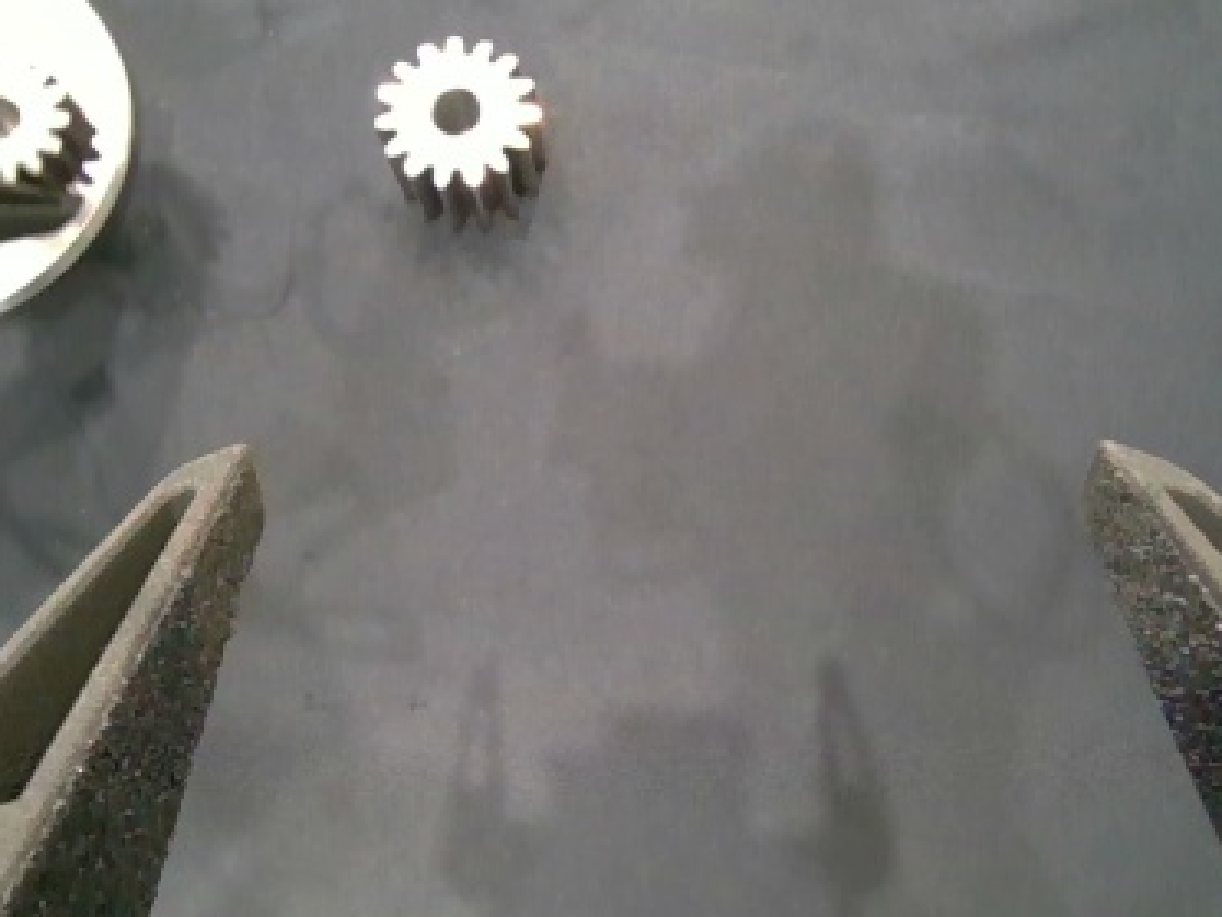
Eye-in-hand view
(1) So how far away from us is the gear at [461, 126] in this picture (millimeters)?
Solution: Somewhere near 335 mm.
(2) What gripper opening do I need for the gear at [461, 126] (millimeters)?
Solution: Just about 49 mm.
